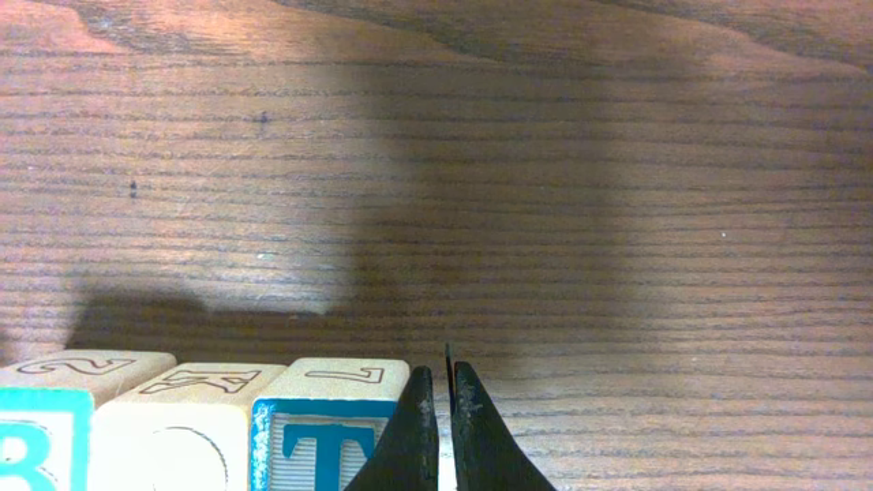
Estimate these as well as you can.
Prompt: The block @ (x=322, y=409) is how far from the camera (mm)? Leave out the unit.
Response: 86

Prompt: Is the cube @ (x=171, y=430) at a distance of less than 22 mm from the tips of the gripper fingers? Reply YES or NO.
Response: NO

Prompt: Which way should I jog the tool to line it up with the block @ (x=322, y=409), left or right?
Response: left

